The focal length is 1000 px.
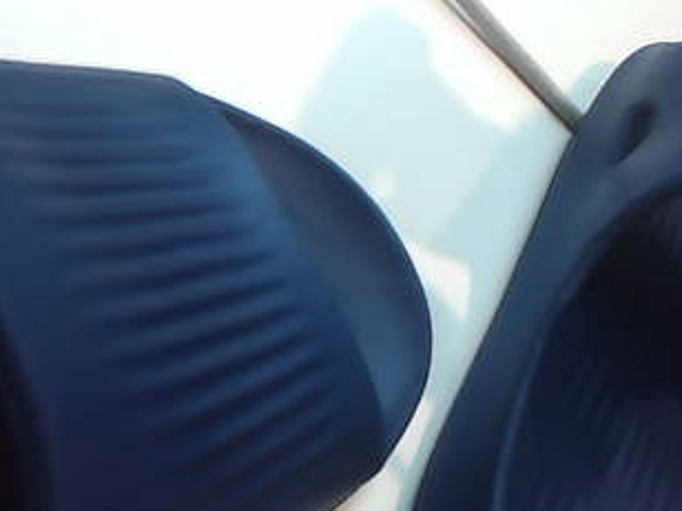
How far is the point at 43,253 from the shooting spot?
0.136m

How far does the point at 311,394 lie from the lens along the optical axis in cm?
18.4

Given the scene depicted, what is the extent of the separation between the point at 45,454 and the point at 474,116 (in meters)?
0.240

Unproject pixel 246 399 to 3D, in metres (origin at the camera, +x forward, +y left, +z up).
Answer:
(0.166, 0.015, -0.023)

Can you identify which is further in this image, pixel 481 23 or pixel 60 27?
pixel 481 23

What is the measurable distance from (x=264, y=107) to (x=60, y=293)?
152 millimetres

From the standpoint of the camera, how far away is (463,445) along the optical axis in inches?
10.21

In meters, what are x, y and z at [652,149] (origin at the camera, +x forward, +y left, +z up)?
(0.310, -0.099, 0.034)

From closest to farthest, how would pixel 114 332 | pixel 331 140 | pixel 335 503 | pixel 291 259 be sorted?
pixel 114 332, pixel 291 259, pixel 335 503, pixel 331 140

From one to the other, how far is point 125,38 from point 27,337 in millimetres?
147

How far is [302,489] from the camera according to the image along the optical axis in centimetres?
18.6

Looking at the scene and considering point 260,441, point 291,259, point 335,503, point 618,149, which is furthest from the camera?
point 618,149

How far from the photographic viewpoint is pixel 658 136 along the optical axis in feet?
1.049

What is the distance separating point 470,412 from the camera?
10.58 inches

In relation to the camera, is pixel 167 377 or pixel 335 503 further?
pixel 335 503

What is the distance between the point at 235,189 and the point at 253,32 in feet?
0.374

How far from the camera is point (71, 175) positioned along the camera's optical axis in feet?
0.502

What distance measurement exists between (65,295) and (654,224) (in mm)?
256

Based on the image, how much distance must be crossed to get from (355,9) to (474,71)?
0.176 ft

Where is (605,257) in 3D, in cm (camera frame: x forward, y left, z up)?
(32.2, -8.6, -0.1)

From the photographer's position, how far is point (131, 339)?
14.4 cm

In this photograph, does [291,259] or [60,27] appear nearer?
[291,259]

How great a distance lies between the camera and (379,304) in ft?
0.768
